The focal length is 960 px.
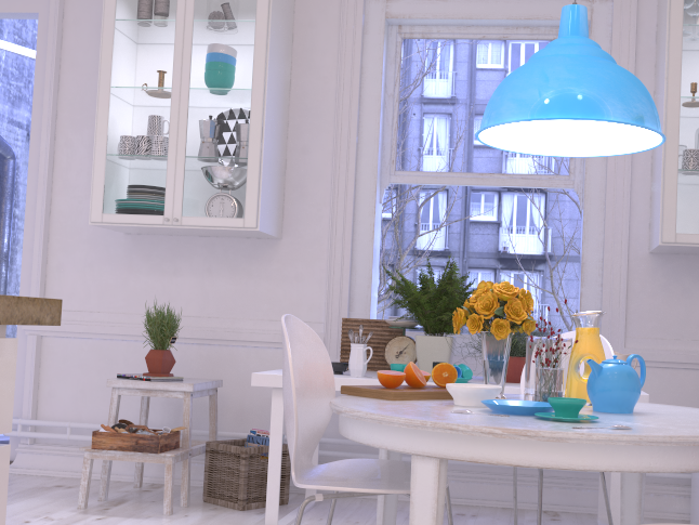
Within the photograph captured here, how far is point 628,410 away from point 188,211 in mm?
2633

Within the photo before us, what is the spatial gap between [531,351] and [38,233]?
3221 millimetres

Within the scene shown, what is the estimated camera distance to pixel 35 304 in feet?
5.21

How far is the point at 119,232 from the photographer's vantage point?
197 inches

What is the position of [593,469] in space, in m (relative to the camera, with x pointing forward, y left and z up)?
(1.90, -0.49, -0.42)

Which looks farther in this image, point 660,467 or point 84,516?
point 84,516

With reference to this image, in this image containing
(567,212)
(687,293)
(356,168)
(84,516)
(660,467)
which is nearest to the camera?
(660,467)

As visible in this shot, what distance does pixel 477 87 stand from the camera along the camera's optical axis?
484cm

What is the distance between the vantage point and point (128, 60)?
4628 mm

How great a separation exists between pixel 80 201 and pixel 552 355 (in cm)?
316

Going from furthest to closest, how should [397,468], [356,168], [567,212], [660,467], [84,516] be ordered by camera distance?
[567,212] > [356,168] > [84,516] > [397,468] > [660,467]

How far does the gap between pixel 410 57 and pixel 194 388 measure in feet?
6.54

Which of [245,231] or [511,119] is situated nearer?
[511,119]

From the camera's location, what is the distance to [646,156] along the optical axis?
451cm

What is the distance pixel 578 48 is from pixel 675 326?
210 centimetres

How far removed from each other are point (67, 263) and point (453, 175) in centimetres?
202

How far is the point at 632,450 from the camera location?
190cm

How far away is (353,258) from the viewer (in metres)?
4.79

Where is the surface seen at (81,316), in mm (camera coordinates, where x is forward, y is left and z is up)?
(5000, 1356, -277)

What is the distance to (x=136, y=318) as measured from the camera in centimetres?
494

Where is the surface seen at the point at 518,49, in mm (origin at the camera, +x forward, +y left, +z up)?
(4816, -855, 1077)

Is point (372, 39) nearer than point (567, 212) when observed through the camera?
Yes

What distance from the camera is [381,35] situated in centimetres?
484
